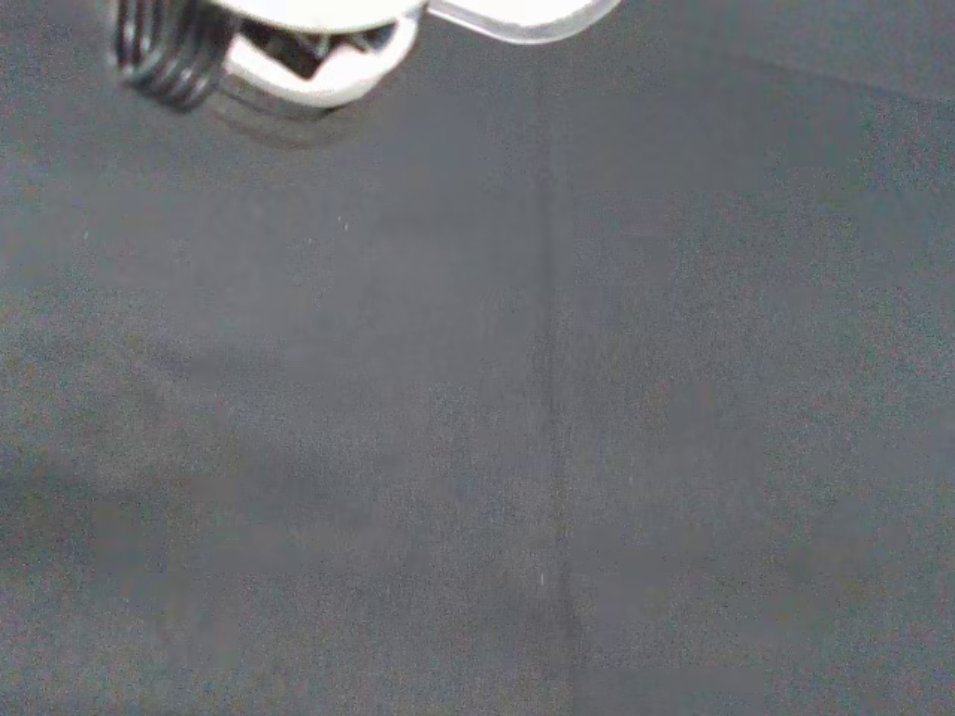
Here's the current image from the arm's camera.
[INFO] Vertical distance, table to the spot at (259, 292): 0.0 centimetres
